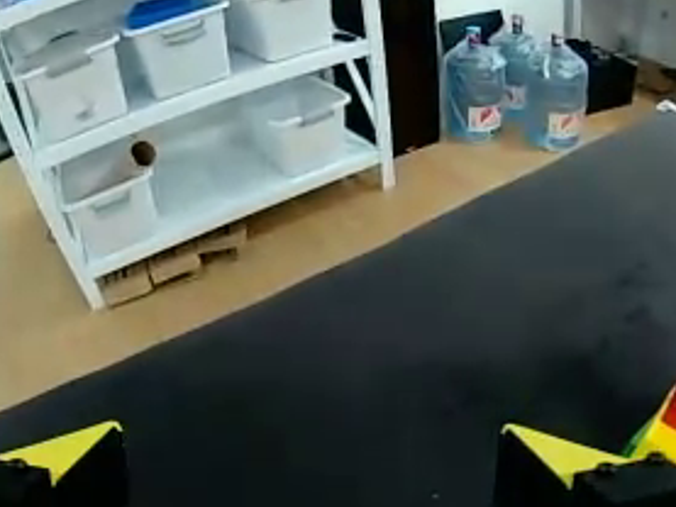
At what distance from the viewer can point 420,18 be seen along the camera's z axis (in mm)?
1753

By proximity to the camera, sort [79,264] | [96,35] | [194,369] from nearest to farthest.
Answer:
[194,369], [96,35], [79,264]

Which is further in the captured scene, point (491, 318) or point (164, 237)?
point (164, 237)

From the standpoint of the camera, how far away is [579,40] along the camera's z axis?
94.36 inches

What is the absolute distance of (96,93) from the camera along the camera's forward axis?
123.3 cm

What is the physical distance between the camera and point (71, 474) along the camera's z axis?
0.081m

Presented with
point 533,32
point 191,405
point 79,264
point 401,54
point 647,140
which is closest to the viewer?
point 191,405

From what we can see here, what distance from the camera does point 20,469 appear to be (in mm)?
71

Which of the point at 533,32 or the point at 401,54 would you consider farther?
the point at 533,32

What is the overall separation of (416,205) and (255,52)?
769mm

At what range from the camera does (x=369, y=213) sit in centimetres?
180.4

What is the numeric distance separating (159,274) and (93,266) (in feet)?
0.724

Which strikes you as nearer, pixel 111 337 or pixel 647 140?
pixel 647 140

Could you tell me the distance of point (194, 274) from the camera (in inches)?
65.43

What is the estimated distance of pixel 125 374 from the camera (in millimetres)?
400

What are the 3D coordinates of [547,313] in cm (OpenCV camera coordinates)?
(17.8, 5.1, 40.8)

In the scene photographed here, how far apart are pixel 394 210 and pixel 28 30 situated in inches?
56.31

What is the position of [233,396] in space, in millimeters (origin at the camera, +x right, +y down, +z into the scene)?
(-80, 110, 378)

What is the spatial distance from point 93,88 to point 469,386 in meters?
1.261

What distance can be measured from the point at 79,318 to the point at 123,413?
1371 millimetres

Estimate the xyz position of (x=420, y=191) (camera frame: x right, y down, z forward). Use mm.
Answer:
(307, -228, 1869)

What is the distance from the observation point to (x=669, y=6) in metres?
2.396

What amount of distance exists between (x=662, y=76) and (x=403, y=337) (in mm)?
3104
